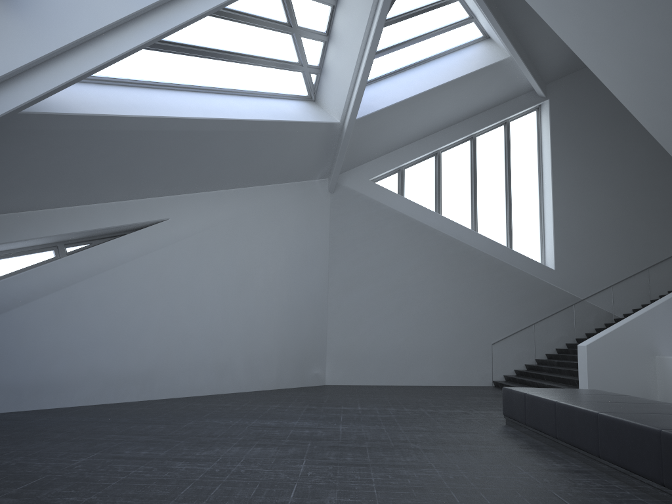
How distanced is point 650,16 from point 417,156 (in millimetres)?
9085

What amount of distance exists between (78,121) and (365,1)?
23.0ft

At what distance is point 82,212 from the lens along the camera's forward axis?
417 inches

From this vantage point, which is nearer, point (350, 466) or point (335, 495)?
point (335, 495)

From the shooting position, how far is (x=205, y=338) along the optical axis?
1262cm

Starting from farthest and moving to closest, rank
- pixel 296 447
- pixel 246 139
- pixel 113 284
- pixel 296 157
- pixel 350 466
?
pixel 296 157 → pixel 246 139 → pixel 113 284 → pixel 296 447 → pixel 350 466

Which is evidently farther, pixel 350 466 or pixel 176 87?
pixel 176 87

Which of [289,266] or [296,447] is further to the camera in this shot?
[289,266]

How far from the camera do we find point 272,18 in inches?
493

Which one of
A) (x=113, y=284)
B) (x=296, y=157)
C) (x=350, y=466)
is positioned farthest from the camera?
(x=296, y=157)

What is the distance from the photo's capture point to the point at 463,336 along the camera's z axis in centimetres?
1774

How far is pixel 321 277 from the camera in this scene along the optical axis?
16572 millimetres

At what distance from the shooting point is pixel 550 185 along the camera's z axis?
764 inches

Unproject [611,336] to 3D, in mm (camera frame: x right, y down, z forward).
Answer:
(5403, 1655, 11421)

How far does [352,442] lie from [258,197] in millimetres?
8593

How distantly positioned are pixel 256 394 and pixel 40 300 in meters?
5.19

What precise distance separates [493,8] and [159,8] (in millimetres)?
9402

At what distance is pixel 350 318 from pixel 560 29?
9.16 metres

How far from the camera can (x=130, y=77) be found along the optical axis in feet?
35.7

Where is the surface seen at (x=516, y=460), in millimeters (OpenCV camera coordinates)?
(1920, 2221, 6203)

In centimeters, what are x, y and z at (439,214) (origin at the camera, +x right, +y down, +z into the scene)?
(322, -117, 1812)

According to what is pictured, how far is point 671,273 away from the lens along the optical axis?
66.0 ft

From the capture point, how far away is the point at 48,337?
31.6 ft
